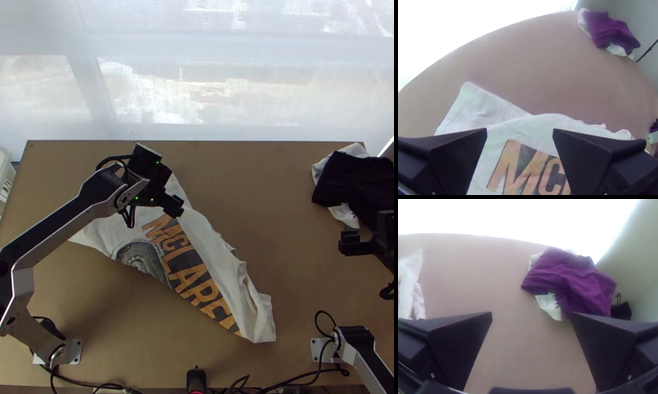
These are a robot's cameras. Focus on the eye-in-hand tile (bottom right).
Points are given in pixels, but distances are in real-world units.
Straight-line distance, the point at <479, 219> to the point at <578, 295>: 70.9 cm.
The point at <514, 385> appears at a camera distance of 25.8 cm.
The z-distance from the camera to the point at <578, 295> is 31.4 cm.
